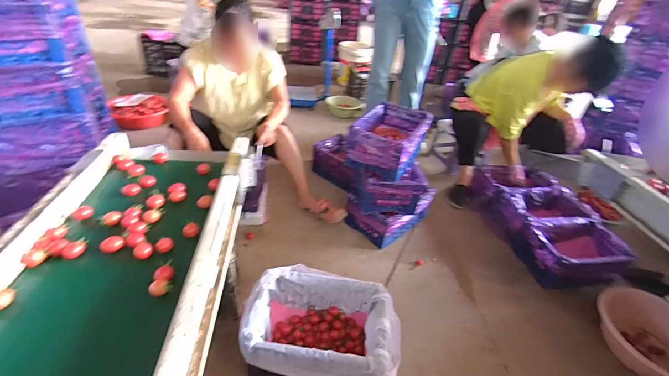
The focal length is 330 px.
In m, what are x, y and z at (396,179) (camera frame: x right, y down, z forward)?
(0.251, -0.033, 1.307)

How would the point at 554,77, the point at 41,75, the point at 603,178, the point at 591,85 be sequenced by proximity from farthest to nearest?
the point at 554,77
the point at 591,85
the point at 603,178
the point at 41,75

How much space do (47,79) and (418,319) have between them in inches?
57.02

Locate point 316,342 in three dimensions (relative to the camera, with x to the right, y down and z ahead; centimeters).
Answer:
(-5.6, 47.6, 99.6)

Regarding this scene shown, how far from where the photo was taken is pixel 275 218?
153.2 centimetres

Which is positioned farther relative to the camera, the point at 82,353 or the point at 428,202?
the point at 428,202

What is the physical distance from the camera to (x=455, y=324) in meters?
1.165

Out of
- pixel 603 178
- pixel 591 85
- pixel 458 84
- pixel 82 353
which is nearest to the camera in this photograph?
pixel 82 353

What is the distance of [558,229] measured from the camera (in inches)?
56.00

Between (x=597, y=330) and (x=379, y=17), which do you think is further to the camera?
(x=379, y=17)

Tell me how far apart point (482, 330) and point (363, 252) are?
51.7cm

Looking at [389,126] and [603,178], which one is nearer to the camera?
[603,178]

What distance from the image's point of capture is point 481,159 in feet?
6.580

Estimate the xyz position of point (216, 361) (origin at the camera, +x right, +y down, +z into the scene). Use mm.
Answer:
(-348, 513, 963)

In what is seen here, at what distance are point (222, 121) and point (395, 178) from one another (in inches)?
36.09

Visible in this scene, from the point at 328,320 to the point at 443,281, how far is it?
54.9 cm

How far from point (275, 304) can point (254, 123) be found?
97.7 centimetres

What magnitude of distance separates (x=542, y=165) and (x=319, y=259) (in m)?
1.010

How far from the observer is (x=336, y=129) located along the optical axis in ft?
9.000

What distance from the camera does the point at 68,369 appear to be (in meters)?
0.484

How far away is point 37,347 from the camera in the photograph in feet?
1.665

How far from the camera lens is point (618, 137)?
2.109 meters

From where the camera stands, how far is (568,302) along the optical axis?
4.163 ft
